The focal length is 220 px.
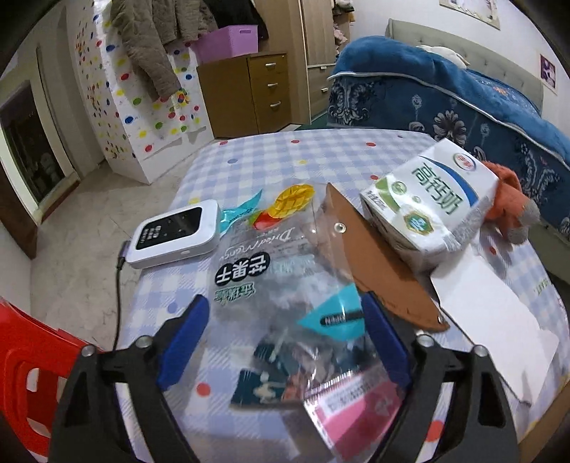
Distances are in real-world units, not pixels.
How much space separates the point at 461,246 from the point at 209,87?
156.8 centimetres

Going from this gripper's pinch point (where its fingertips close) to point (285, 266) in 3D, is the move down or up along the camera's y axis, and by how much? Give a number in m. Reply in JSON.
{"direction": "up", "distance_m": 0.020}

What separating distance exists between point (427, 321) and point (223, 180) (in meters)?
0.248

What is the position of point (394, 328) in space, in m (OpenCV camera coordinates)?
(0.044, 0.035, 0.075)

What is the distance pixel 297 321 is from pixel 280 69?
1.523 m

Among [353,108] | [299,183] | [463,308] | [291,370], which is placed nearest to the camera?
[291,370]

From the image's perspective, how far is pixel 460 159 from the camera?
124 millimetres

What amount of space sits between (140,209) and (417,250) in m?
1.250

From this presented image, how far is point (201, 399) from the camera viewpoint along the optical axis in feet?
0.323

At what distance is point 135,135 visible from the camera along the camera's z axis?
93.3 centimetres

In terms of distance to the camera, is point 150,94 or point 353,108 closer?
point 353,108

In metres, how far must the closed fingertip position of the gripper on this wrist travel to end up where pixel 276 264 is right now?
0.023

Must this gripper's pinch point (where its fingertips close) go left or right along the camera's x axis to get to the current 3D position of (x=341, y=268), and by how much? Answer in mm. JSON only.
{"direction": "right", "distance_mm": 29}

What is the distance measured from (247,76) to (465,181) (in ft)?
4.212

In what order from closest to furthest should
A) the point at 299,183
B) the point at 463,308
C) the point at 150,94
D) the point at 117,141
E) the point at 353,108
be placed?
the point at 463,308 → the point at 299,183 → the point at 353,108 → the point at 150,94 → the point at 117,141

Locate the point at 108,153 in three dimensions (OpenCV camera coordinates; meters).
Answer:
(-1.411, -0.697, 1.230)

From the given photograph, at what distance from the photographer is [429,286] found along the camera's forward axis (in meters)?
0.131

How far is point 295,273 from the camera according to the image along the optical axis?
11.7cm

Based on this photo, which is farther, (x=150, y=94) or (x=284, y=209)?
(x=150, y=94)

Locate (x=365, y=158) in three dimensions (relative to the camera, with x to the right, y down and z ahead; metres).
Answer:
(0.106, -0.108, 0.259)

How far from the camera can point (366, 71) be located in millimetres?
344

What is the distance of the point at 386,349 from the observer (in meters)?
0.074

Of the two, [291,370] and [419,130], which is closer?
[291,370]

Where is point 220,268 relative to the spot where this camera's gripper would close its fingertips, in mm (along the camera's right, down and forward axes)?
(-43, -16, 14)

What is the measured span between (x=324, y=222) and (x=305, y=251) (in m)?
0.025

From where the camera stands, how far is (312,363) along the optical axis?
0.089 metres

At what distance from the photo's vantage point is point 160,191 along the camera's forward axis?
1.092m
